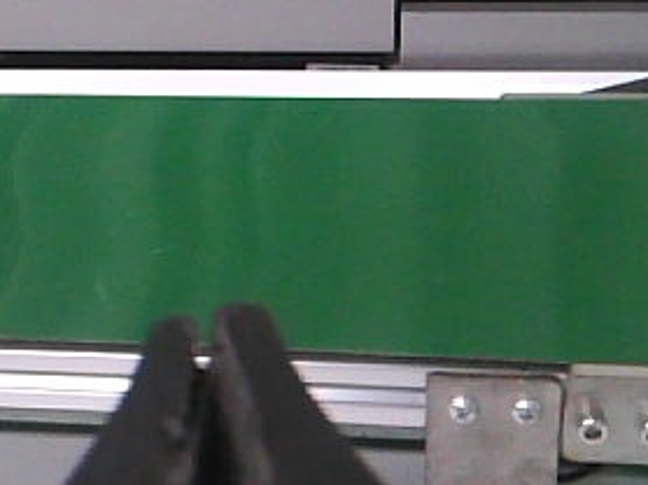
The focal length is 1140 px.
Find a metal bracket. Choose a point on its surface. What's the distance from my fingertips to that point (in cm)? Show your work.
Where the fingertips would meet: pixel (227, 402), depth ~ 11.7 cm
Metal bracket: pixel (492, 423), depth ~ 29.8 cm
Forward = object depth - fingertip depth = 29.8 - 11.7 = 18.1 cm
Right of the fingertips ~ 7.3 cm
Down from the fingertips ~ 5.5 cm
Distance = sqrt(forward**2 + right**2 + down**2) = sqrt(18.1**2 + 7.3**2 + 5.5**2) = 20.3 cm
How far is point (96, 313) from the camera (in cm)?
32.3
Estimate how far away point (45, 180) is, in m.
0.39
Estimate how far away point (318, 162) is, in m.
0.39
